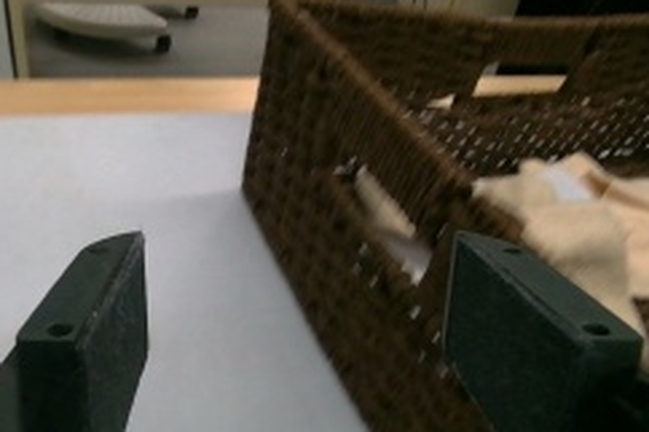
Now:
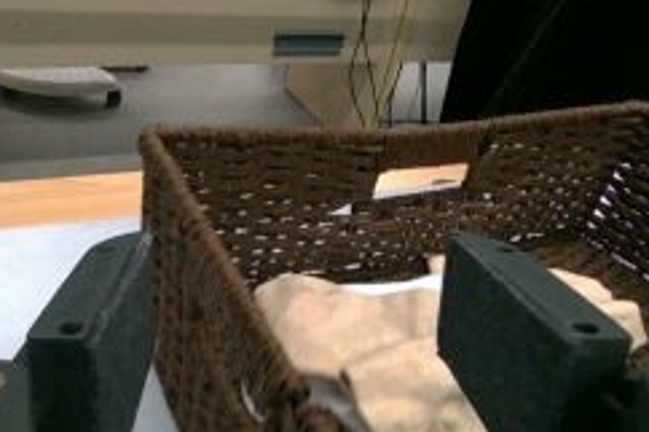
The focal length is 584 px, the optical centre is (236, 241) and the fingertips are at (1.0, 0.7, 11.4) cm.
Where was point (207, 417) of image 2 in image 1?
[337, 258]
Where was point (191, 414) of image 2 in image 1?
[313, 263]
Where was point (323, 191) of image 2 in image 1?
[429, 79]
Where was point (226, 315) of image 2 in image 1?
[379, 138]
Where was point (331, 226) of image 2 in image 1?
[432, 117]
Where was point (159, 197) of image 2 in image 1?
[290, 55]
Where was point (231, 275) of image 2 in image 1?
[385, 102]
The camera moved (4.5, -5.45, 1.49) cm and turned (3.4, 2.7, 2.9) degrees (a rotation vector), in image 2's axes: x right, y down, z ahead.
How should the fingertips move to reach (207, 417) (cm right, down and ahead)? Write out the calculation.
Same point in image 1: (337, 258)
Lens distortion: small
Corrected for the turn = (337, 258) rotated by (-3.4, -2.7, -2.9) degrees = (311, 288)
Parallax in y = 288 - 417 = -129 px
Pixels from centre = 288 - 241 = 47 px
Depth = (focal length * move down - pixels from centre * move ahead) / parallax = (584 * (-5.45) - 47 * 1.49) / (-129) = (-3182.8 - 70.03) / (-129) = -3252.83 / (-129) = 25.2 cm
Right of the camera = (x - centre x) * depth / focal length = (207 - 236) * 25.2 / 584 = -1.3 cm
Down from the camera = (y - centre y) * depth / focal length = (417 - 241) * 25.2 / 584 = 7.6 cm
Offset = (right, down, depth) - fingertips = (-1.3, 7.6, 25.2) - (1.0, 0.7, 11.4) = (-2.3, 6.9, 13.8) cm
Between the fingers? no
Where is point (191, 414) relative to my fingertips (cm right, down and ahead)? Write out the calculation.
Same point in image 1: (313, 263)
Lens distortion: small
Corrected for the turn = (313, 263) rotated by (-3.4, -2.7, -2.9) degrees = (287, 294)
Parallax in y = 294 - 414 = -120 px
Pixels from centre = 294 - 241 = 53 px
Depth = (focal length * move down - pixels from centre * move ahead) / parallax = (584 * (-5.45) - 53 * 1.49) / (-120) = (-3182.8 - 78.97) / (-120) = -3261.77 / (-120) = 27.2 cm
Right of the camera = (x - centre x) * depth / focal length = (191 - 236) * 27.2 / 584 = -2.1 cm
Down from the camera = (y - centre y) * depth / focal length = (414 - 241) * 27.2 / 584 = 8.1 cm
Offset = (right, down, depth) - fingertips = (-2.1, 8.1, 27.2) - (1.0, 0.7, 11.4) = (-3.1, 7.4, 15.8) cm
Between the fingers? no
